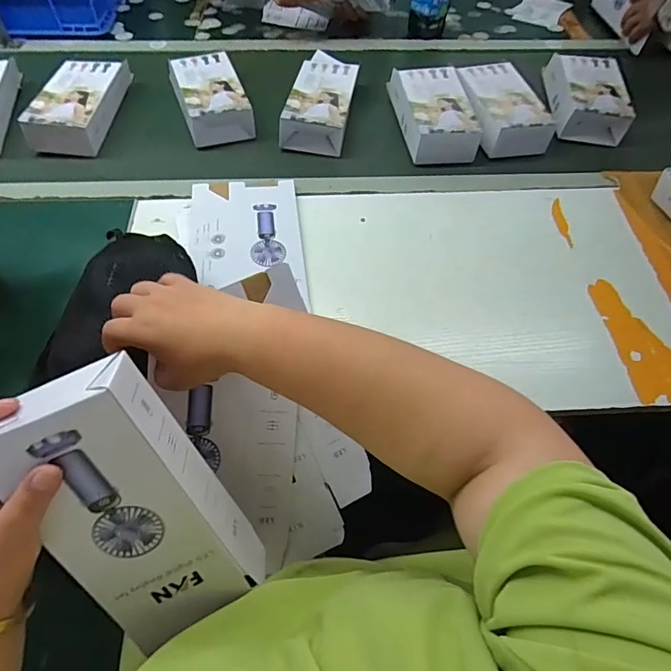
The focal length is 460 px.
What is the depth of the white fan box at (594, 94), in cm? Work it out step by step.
Edge pixels: (547, 100), (631, 100)
Real size ≈ 13.7 cm
Size in pixels = 631 - 547 = 84 px
Depth = focal length × real size / size in pixels = 460 × 13.7 / 84 = 75.0 cm
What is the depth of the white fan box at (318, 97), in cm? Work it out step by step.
Edge pixels: (321, 50), (299, 152)
Real size ≈ 17.1 cm
Size in pixels = √((321 - 299)² + (152 - 50)²) = 104 px
Depth = focal length × real size / size in pixels = 460 × 17.1 / 104 = 75.6 cm
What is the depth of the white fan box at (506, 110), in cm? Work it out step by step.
Edge pixels: (494, 63), (524, 156)
Real size ≈ 16.0 cm
Size in pixels = √((524 - 494)² + (156 - 63)²) = 98 px
Depth = focal length × real size / size in pixels = 460 × 16.0 / 98 = 75.1 cm
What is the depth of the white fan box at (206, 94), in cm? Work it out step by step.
Edge pixels: (197, 55), (229, 144)
Real size ≈ 15.7 cm
Size in pixels = √((229 - 197)² + (144 - 55)²) = 95 px
Depth = focal length × real size / size in pixels = 460 × 15.7 / 95 = 76.0 cm
